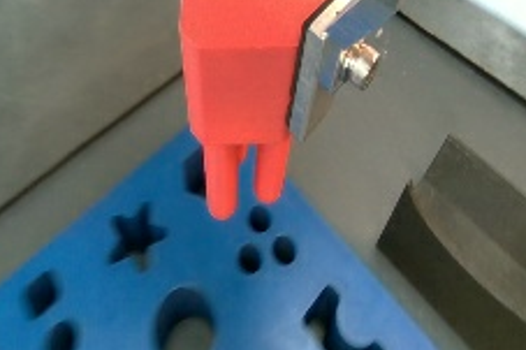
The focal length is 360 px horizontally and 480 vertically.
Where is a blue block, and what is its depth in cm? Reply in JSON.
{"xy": [304, 334], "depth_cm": 24.0}
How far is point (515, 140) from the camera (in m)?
0.380
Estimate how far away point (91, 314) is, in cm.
24.8
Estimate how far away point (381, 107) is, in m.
0.403
